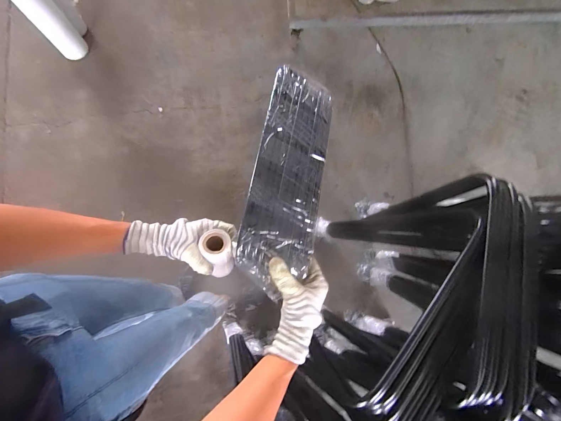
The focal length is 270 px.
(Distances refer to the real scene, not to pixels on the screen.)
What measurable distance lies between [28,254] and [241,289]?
0.871 meters

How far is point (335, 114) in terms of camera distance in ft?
4.347

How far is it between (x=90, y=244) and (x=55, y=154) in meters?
1.287

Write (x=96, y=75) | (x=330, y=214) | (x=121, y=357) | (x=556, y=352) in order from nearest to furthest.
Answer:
(x=556, y=352) → (x=121, y=357) → (x=330, y=214) → (x=96, y=75)

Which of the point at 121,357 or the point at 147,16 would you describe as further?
the point at 147,16

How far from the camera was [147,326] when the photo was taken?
619mm

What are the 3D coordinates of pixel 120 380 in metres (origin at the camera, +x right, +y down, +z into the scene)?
(-0.272, 0.290, 0.458)

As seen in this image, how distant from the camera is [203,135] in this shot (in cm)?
132.9

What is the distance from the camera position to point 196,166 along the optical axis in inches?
49.66

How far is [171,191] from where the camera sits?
1.230 m

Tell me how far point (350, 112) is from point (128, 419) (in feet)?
4.446

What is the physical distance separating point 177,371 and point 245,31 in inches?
62.60

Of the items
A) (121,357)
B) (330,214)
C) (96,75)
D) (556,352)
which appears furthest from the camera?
(96,75)

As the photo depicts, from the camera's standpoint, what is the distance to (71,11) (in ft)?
4.116

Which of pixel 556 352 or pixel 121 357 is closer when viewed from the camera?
pixel 556 352

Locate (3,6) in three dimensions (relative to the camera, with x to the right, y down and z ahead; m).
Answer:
(-1.341, -0.987, 1.298)

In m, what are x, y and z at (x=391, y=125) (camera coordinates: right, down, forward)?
(0.536, -0.410, 1.295)

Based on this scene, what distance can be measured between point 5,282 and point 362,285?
108.4cm

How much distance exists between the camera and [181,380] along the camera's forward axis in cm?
104.0

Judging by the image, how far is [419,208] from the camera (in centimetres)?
53.2

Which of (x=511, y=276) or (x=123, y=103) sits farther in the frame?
(x=123, y=103)

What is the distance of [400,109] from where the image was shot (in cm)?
129.1

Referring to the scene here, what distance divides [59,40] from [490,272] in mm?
1762
